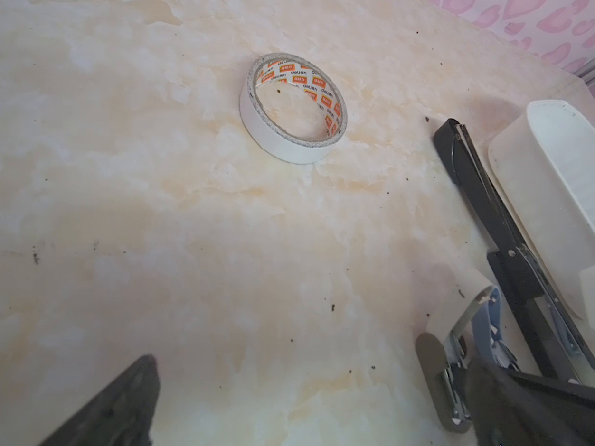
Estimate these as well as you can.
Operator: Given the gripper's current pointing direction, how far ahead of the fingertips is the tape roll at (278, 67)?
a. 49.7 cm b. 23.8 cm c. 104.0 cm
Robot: b
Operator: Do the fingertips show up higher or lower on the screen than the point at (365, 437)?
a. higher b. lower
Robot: a
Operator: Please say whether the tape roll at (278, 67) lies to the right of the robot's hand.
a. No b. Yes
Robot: a
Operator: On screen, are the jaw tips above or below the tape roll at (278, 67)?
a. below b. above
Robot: a
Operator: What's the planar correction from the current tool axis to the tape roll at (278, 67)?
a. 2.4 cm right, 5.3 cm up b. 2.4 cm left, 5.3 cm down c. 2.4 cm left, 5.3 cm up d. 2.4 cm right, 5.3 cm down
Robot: c
